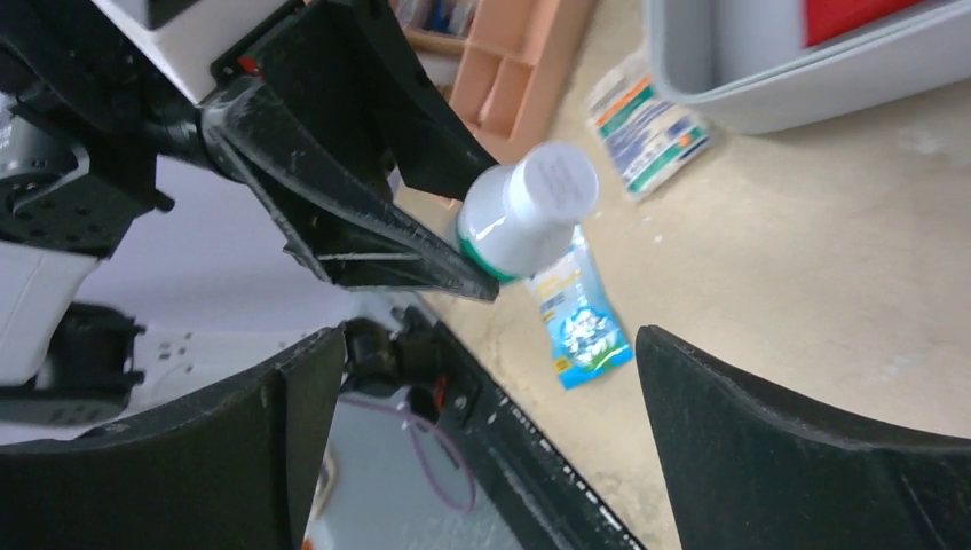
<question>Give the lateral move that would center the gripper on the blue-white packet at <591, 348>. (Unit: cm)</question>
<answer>right: 9.0 cm</answer>
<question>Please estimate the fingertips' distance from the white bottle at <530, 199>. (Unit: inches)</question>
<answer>around 1.9 in</answer>
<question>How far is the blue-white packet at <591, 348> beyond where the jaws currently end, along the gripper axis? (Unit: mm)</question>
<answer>around 157 mm</answer>
